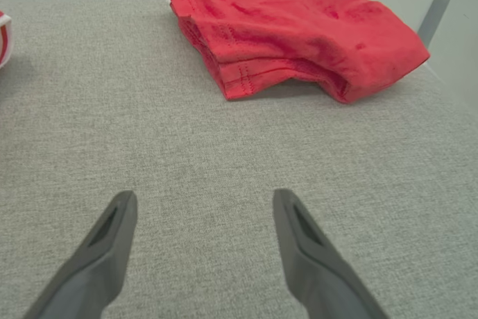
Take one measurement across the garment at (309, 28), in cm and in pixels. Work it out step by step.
True size ≈ 18.0 cm
Edge pixels: (179, 25), (414, 32)
Apparent size = √((414 − 179)² + (32 − 25)²) = 235 px
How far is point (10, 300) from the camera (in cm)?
14.2
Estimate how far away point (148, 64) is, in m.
0.250
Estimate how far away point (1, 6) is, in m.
0.308
